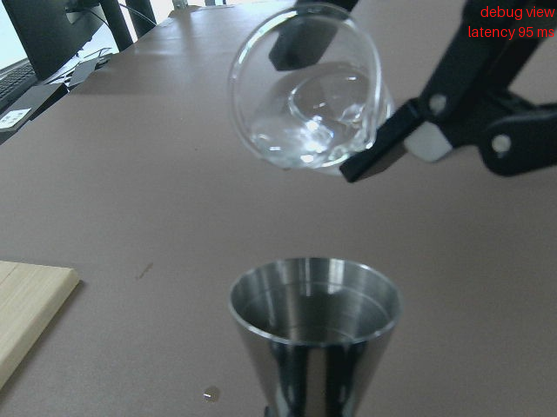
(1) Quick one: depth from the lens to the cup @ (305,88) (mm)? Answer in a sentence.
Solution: The camera is separated from the cup @ (305,88) by 139 millimetres.
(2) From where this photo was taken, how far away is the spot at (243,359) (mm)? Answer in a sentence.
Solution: Measured from the camera, the spot at (243,359) is 307 millimetres away.
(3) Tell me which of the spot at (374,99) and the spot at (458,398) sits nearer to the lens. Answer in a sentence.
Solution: Weighing the spot at (374,99) against the spot at (458,398) for camera distance, the nearer is the spot at (374,99).
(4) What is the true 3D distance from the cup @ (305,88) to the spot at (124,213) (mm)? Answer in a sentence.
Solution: The real-world distance between the cup @ (305,88) and the spot at (124,213) is approximately 378 millimetres.
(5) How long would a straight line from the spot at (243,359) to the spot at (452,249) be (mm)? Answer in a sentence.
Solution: Measured in 3D, the distance from the spot at (243,359) to the spot at (452,249) is 206 millimetres.
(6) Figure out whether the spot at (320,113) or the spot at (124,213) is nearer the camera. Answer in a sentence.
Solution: Of the spot at (124,213) and the spot at (320,113), the camera is closer to the spot at (320,113).
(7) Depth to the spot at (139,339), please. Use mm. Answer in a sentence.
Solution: From the lens, the spot at (139,339) is about 332 millimetres away.
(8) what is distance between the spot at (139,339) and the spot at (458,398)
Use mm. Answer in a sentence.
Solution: The 3D distance between the spot at (139,339) and the spot at (458,398) comes to 242 millimetres.
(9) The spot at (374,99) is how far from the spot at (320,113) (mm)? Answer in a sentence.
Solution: The real-world distance between the spot at (320,113) and the spot at (374,99) is approximately 20 millimetres.
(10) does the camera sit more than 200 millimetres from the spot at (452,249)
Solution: yes
